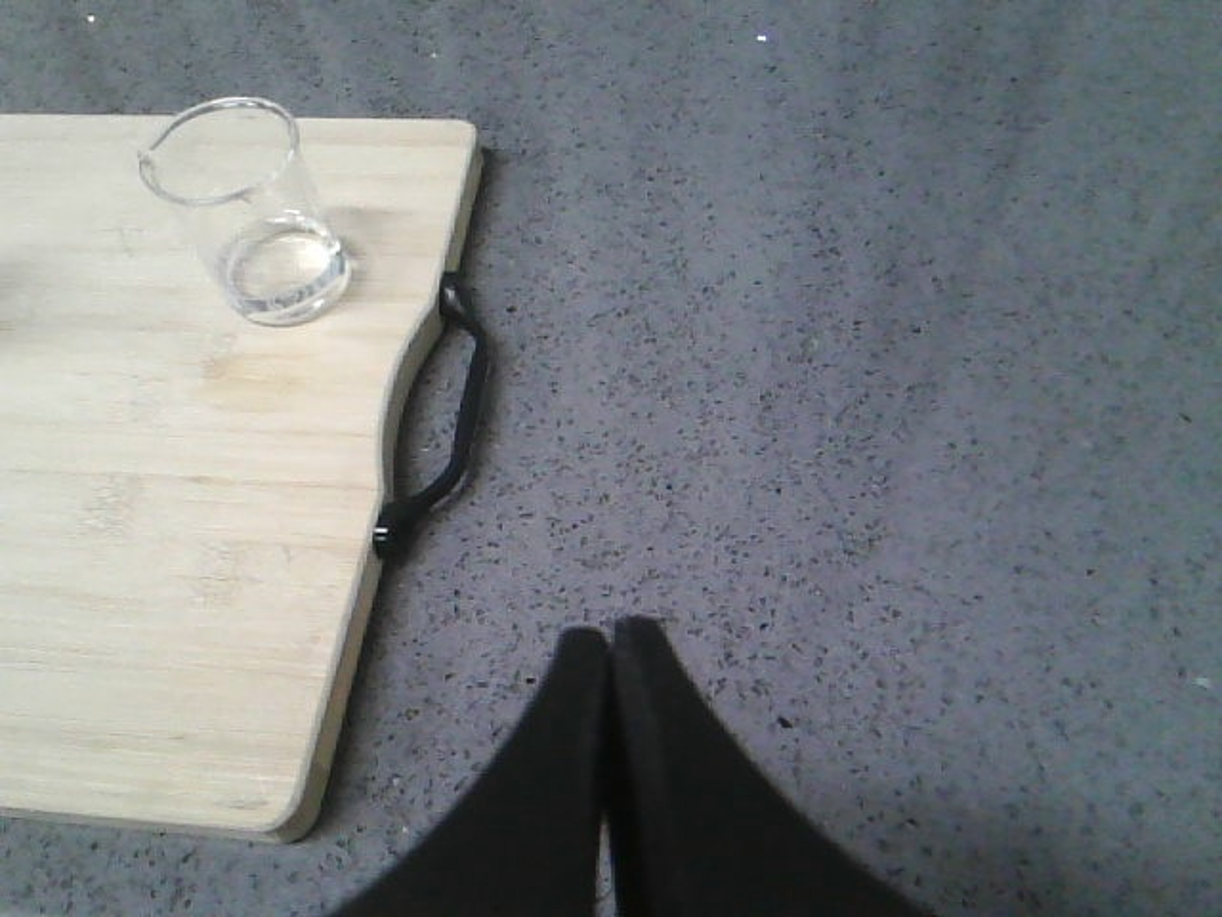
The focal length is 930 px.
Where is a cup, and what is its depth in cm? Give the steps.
Location: (298, 277)
Edge pixels: (198, 250), (307, 173)
Size in the image = sqrt((307 - 198)**2 + (250 - 173)**2) = 133 px
Actual size ~ 4.3 cm
Depth = focal length * actual size / size in the image = 930 * 4.3 / 133 = 30.1 cm
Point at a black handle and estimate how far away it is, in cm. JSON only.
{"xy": [401, 516], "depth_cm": 28.7}
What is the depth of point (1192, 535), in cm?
28.2
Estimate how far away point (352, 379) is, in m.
0.313
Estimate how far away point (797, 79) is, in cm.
41.6
